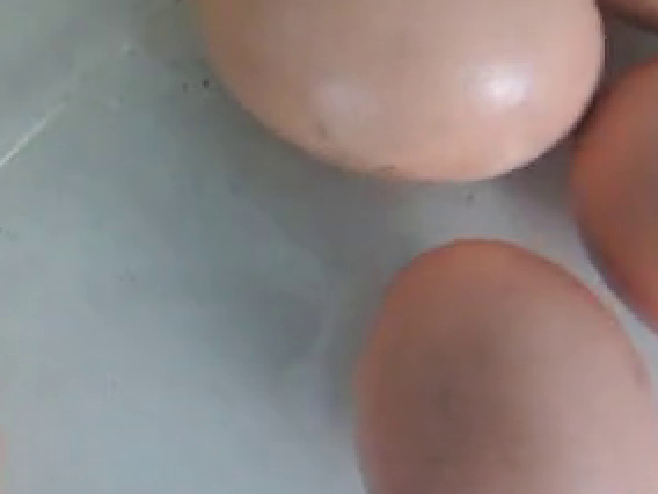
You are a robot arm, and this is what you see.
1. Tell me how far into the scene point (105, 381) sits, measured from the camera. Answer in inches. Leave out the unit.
7.2
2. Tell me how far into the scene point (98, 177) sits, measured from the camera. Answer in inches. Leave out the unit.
7.2
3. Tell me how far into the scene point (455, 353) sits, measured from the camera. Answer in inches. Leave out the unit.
5.9
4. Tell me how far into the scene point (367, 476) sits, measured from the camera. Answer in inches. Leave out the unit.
6.1
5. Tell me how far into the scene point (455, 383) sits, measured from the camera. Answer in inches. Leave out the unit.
5.8
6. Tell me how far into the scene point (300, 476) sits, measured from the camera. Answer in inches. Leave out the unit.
7.3
